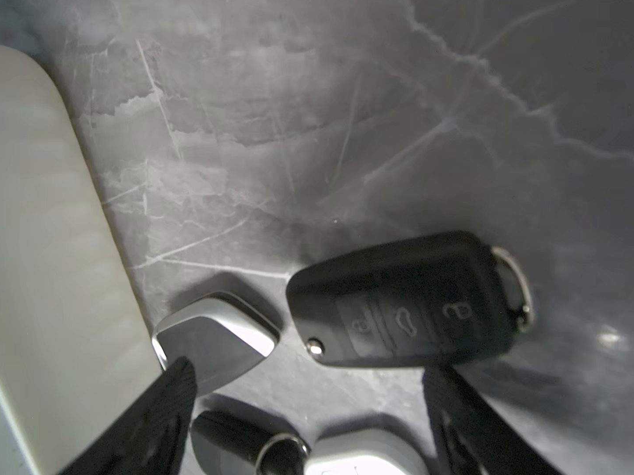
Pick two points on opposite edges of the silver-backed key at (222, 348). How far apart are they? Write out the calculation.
Physical size ≈ 3.7 cm
Edges: (193, 300), (240, 376)
Size in the image = √((240 - 193)² + (376 - 300)²) = 89 px
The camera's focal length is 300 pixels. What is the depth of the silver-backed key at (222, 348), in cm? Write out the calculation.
Distance from the camera = focal length · physical size / size in the image = 300 · 3.7 / 89 = 12.5 cm
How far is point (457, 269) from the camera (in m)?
0.08
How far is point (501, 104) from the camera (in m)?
0.07
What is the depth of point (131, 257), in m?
0.17
